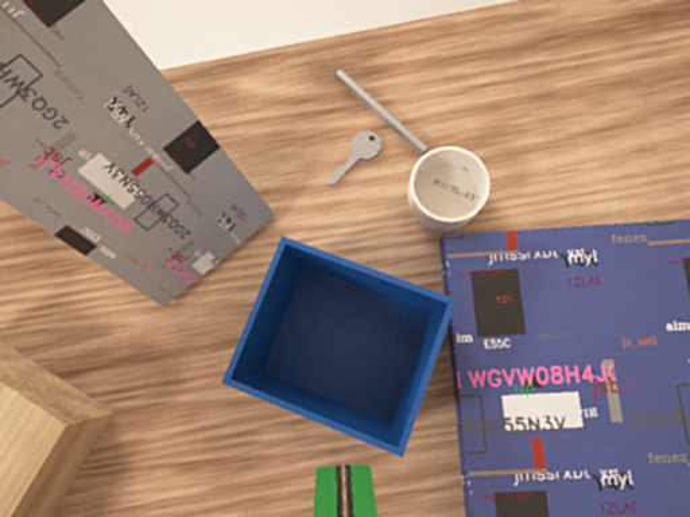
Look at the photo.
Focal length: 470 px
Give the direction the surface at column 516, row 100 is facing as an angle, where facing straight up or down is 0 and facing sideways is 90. 0 degrees.
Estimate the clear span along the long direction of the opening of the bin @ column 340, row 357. 8.2 centimeters.
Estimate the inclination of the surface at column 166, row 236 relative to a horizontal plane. 61 degrees.
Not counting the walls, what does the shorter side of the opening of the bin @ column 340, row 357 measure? 6.8 centimeters.
